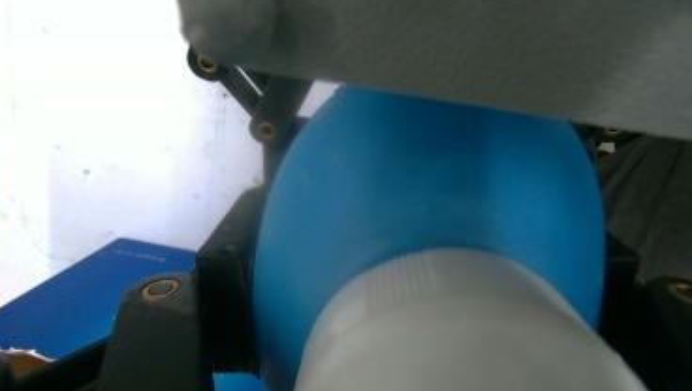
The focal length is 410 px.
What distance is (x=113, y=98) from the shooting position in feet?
1.143

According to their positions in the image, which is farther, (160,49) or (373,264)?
(160,49)

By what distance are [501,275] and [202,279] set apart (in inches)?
2.13

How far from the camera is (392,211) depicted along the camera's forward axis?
0.220 feet

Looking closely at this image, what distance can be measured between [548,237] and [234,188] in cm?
32.4

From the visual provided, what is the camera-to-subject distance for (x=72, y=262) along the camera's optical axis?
40.1 cm

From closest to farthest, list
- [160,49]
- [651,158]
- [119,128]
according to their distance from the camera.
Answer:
[160,49] → [119,128] → [651,158]

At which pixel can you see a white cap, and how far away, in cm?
(463, 344), 4.6 cm

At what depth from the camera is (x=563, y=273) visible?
0.229 ft

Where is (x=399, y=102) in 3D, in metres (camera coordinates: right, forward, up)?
(0.009, 0.070, 0.016)

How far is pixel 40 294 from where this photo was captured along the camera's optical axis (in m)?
0.289

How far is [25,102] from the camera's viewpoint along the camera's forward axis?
355mm

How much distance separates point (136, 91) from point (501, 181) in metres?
0.354

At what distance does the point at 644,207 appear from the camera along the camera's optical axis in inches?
16.94

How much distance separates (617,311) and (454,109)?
0.051 metres

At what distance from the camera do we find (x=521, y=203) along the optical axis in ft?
0.223

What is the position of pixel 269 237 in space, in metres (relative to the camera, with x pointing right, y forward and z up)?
(-0.014, 0.077, -0.008)

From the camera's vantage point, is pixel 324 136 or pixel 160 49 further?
pixel 160 49
